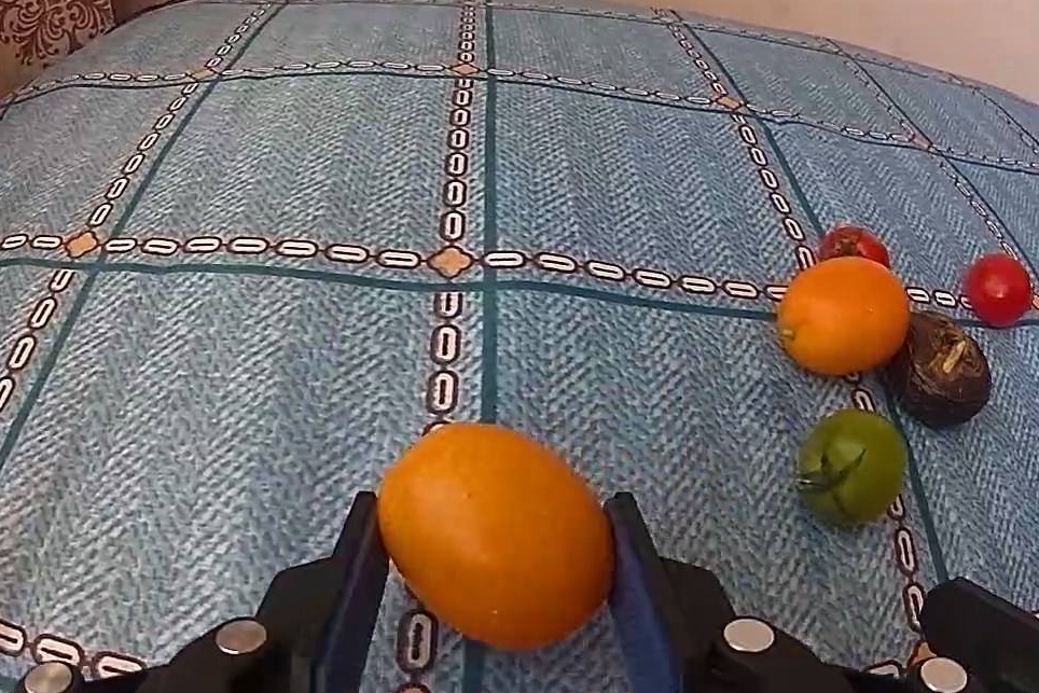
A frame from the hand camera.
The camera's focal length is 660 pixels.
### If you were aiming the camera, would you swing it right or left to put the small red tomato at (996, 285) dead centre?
right

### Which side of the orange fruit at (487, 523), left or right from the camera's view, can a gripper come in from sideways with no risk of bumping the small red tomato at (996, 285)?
left

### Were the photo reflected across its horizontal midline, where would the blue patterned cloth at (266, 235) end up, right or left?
left

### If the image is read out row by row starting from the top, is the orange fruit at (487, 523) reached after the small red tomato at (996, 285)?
yes

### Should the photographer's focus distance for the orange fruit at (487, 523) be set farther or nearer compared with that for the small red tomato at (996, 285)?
nearer

